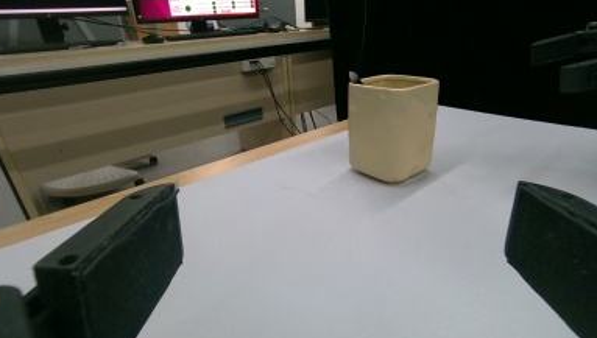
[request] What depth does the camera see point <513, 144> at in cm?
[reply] roughly 48.3 cm
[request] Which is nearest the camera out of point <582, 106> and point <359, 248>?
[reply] point <359, 248>
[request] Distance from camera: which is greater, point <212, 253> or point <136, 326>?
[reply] point <212, 253>
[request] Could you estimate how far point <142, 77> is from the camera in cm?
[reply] roughly 130.0 cm
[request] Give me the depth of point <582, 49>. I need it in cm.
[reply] roughly 34.6 cm
